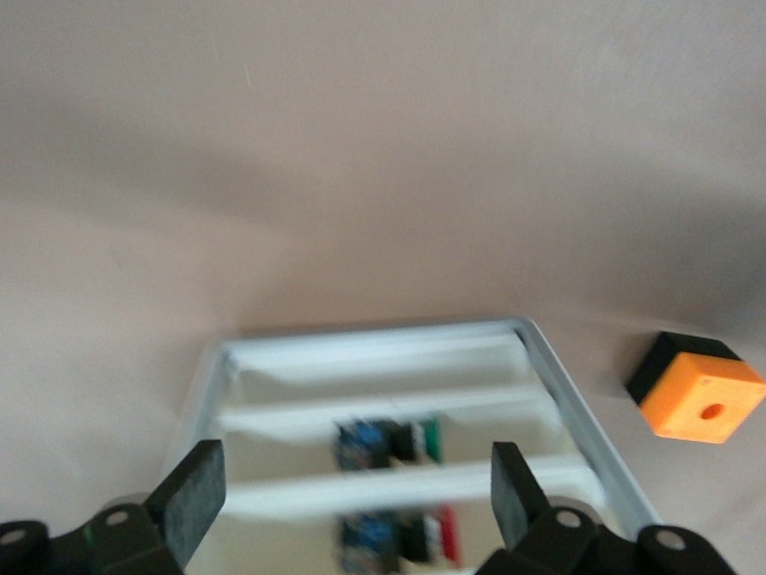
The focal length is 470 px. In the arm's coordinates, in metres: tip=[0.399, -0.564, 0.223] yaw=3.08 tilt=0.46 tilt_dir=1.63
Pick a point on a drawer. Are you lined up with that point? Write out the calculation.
Drawer: pixel (383, 491)
Going straight down, the gripper lands at: (353, 218)
Gap right in the image ≈ 0.013 m
Gap up in the image ≈ -0.121 m
Image right, in the arm's axes = (cos(yaw), sin(yaw)) = (cos(3.08), sin(3.08)) = (-0.998, 0.062)
Image up, in the arm's axes = (-sin(yaw), cos(yaw)) = (-0.062, -0.998)
Move = gap right × image right + gap up × image up = 0.013 × (-0.998, 0.062) + (-0.121) × (-0.062, -0.998) = (-0.005, 0.122) m
Goal = tip + move = (0.399, -0.564) + (-0.005, 0.122) = (0.394, -0.442) m
Length of the move = √((-0.005)² + 0.122²) = 0.122 m
Lined up (within 0.02 m)? 0.122 ≥ 0.02, so no
